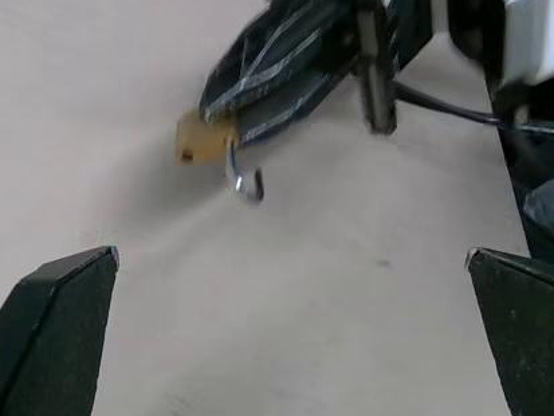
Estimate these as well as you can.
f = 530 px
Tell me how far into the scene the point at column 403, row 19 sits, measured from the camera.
Its depth is about 0.193 meters.
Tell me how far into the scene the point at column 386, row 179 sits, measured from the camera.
Its depth is about 0.320 meters.
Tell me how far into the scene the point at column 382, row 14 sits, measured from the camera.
Its depth is about 0.187 meters.
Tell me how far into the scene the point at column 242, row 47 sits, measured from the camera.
Its depth is about 0.186 meters.
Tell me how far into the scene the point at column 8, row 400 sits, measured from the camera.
Its depth is about 0.058 meters.
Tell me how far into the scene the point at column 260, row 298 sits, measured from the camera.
Its depth is about 0.237 meters.
